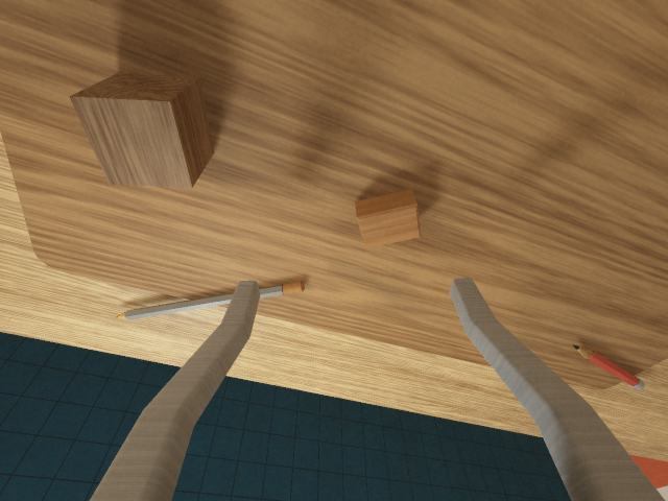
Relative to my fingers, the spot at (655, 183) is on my right.
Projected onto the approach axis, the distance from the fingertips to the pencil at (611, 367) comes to 0.040 m.
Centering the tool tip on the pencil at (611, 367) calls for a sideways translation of 0.225 m to the right.
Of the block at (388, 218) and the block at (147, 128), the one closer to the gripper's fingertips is the block at (388, 218).
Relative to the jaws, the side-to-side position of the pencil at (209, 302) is 0.094 m to the left.
